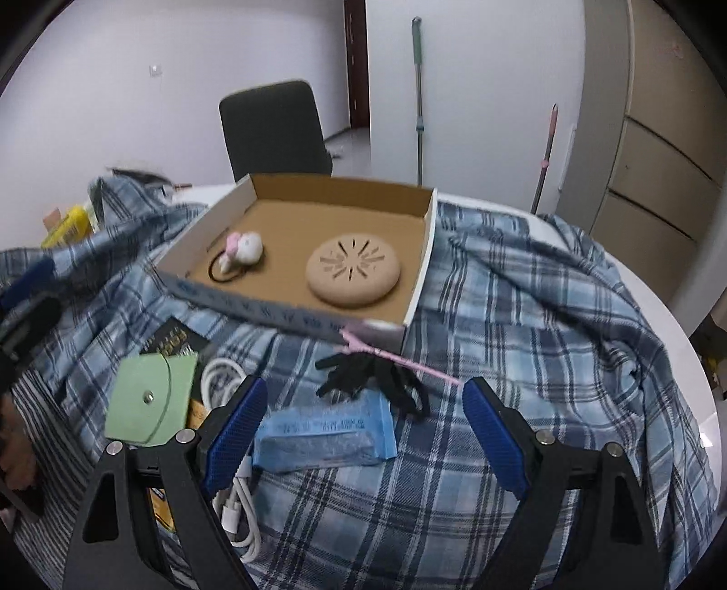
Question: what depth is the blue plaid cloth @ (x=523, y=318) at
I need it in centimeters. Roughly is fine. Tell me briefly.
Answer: Depth: 21 cm.

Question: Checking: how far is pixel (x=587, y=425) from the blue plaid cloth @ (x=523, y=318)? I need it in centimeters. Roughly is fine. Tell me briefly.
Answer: That's roughly 11 cm.

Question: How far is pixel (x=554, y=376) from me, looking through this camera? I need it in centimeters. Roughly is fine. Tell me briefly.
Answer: Depth: 17 cm.

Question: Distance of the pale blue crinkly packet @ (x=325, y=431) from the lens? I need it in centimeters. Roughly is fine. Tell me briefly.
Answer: Maybe 13 cm.

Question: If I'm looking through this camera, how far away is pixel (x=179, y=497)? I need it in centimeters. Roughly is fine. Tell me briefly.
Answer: Close to 5 cm.

